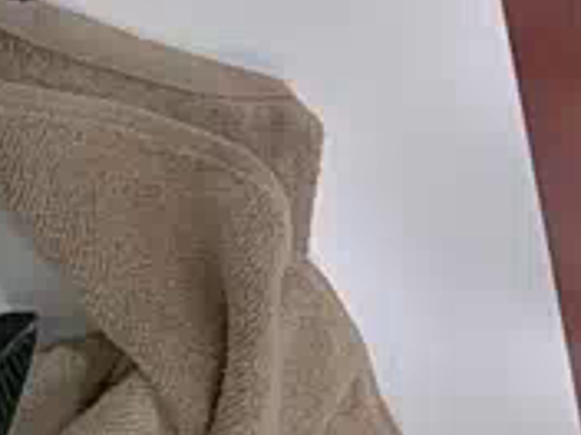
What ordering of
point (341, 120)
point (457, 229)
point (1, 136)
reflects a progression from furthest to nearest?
1. point (457, 229)
2. point (341, 120)
3. point (1, 136)

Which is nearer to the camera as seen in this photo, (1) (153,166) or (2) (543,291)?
(1) (153,166)

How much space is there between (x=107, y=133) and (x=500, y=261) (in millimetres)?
336

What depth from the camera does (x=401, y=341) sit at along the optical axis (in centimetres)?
44.2

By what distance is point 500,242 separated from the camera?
514 millimetres

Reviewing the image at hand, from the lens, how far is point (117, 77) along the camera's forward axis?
28.6cm

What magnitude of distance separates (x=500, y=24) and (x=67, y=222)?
336mm

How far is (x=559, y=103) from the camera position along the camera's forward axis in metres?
2.549

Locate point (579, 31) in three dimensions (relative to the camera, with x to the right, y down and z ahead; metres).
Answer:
(1.111, -0.717, 2.660)

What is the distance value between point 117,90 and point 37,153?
0.043m

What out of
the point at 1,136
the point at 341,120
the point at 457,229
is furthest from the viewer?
the point at 457,229

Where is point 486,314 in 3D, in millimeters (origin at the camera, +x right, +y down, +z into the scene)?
(140, 69, 512)

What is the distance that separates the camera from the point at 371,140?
40.2 centimetres

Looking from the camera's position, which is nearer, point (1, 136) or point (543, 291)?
point (1, 136)

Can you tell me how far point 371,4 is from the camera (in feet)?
1.271

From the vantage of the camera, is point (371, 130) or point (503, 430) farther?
point (503, 430)

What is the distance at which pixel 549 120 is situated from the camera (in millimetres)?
2511

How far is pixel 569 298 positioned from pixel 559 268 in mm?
173

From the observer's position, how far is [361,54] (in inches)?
15.23

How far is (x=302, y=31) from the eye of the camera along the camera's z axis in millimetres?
354

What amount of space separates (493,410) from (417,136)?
22.6 centimetres

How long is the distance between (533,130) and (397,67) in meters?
2.152

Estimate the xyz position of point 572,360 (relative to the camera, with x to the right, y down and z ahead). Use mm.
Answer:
(1117, 564, 2845)
